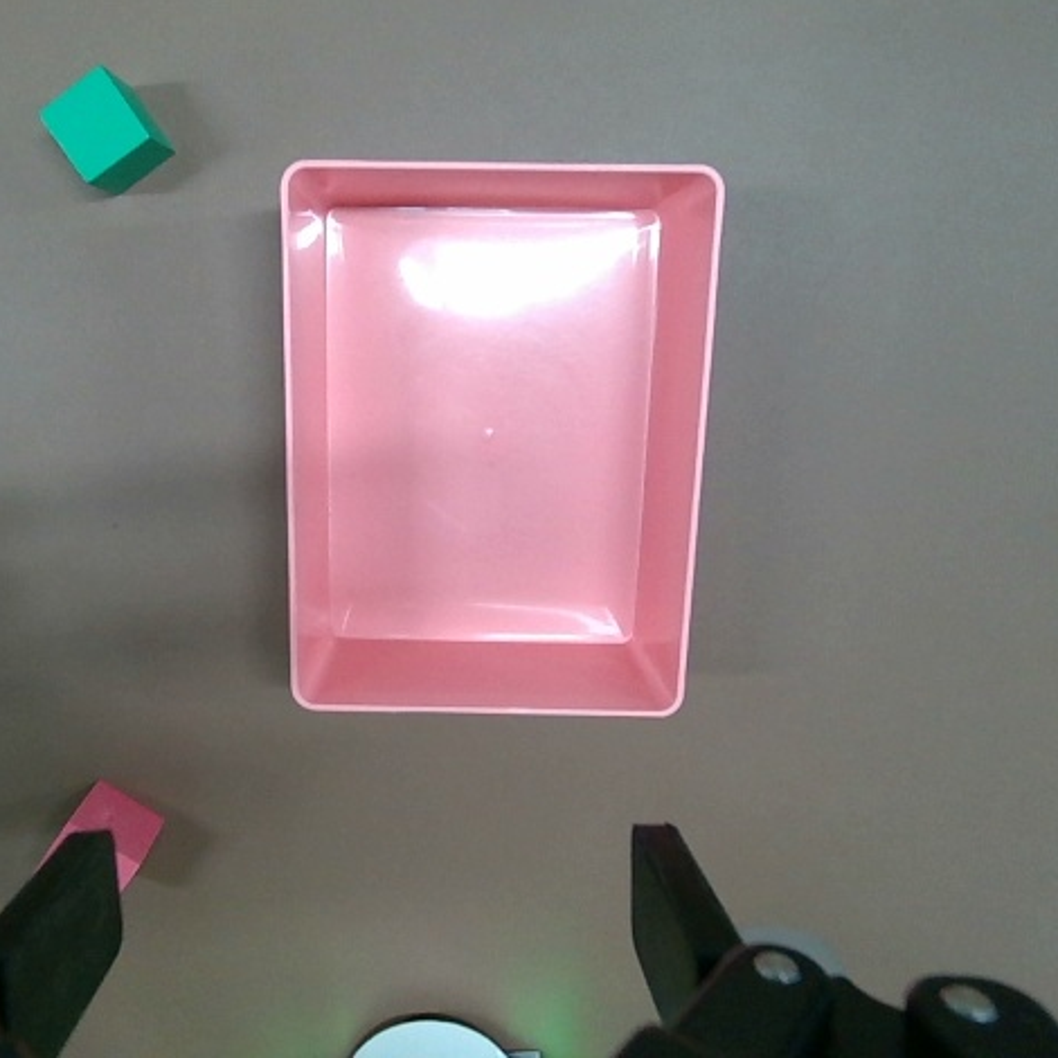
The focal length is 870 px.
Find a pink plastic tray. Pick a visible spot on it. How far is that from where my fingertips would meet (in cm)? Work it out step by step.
Where the fingertips would meet: pixel (375, 838), depth ≈ 16.4 cm
Pink plastic tray: pixel (500, 325), depth ≈ 57.7 cm
Ahead = object depth - fingertip depth = 57.7 - 16.4 = 41.3 cm
Right of the fingertips ≈ 5.6 cm
Down from the fingertips ≈ -19.0 cm
Straight-line distance = √(ahead² + right² + down²) = √(41.3² + 5.6² + (-19.0)²) = 45.8 cm
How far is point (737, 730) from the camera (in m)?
0.642
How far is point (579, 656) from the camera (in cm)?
60.6
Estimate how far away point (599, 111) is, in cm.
54.8
